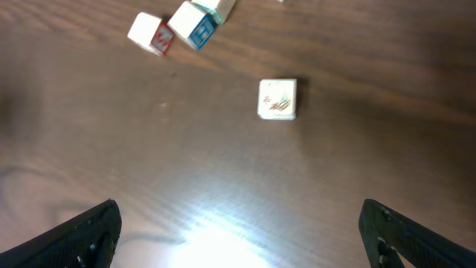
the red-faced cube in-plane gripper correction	Left by 8.9 centimetres, up by 6.1 centimetres.
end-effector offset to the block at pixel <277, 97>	Right by 3.4 centimetres, up by 1.3 centimetres, forward by 12.9 centimetres.
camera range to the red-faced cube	25.0 centimetres.
